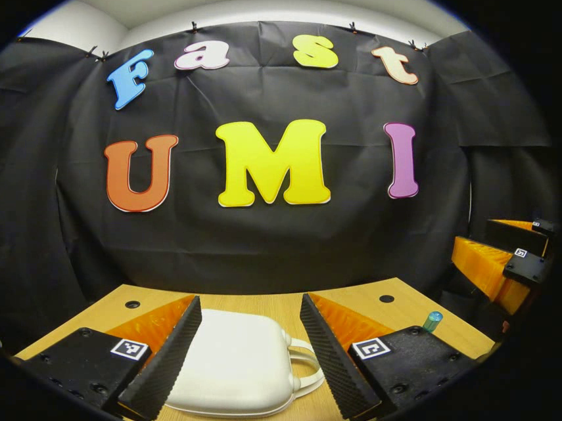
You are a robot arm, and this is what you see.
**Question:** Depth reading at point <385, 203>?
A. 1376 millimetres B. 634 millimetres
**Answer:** B

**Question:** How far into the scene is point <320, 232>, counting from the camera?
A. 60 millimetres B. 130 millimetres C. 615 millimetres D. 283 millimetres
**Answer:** C

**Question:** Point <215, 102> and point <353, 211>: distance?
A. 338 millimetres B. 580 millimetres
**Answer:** B

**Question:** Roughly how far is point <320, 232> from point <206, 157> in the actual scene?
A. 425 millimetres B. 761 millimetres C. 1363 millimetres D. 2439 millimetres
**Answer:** A

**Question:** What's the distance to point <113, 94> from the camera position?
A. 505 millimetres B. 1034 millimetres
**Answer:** A

